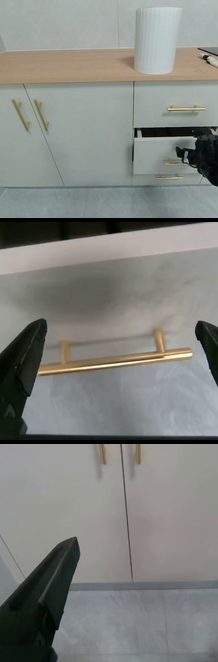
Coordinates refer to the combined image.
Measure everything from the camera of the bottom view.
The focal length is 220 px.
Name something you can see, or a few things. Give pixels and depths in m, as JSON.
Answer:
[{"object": "cabinet doors", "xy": [125, 498], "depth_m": 0.609}]

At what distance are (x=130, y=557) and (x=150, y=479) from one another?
11.77 inches

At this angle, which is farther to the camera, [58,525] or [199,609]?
[199,609]

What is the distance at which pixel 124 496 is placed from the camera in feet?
1.98

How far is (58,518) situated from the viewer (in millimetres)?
678

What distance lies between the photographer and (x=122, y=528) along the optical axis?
0.68 m

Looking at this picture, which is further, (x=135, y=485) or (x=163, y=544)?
(x=163, y=544)

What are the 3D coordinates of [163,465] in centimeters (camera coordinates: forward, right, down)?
(53.0, 13.8, -22.4)

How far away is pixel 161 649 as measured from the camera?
2.479ft

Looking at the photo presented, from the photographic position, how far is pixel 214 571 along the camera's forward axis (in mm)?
770

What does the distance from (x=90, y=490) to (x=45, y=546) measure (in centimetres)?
27.3

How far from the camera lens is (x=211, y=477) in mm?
532

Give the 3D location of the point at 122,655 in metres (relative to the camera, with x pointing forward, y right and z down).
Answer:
(0.766, 0.051, 0.367)

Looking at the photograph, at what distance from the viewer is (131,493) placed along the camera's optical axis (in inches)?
23.45

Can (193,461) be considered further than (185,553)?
No

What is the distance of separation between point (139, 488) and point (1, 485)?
1.211ft

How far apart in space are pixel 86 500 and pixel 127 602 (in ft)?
1.60

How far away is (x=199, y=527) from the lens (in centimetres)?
64.3
